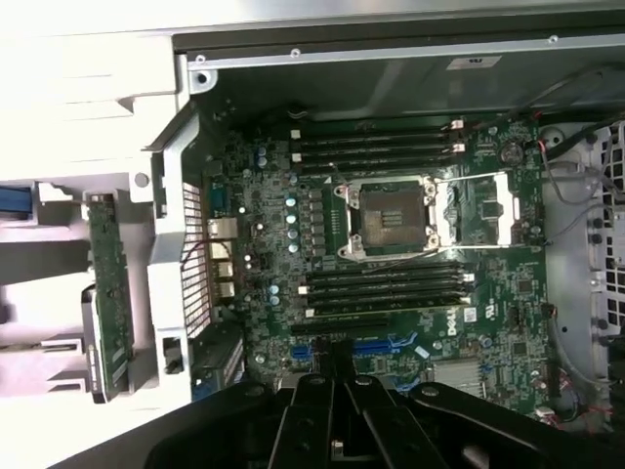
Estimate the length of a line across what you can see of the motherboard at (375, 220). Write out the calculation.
Actual size ~ 23.3 cm
Endpoints: (371, 120), (383, 375)
Apparent size = sqrt((383 - 371)**2 + (375 - 120)**2) = 255 px
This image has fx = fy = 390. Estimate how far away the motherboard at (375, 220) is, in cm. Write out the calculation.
Depth = focal length * actual size / apparent size = 390 * 23.3 / 255 = 35.6 cm
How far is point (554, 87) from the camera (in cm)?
26.6
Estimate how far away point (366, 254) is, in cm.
34.9
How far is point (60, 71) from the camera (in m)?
0.360
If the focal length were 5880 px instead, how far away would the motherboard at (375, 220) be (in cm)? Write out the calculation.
Depth = focal length * actual size / apparent size = 5880 * 23.3 / 255 = 537.3 cm
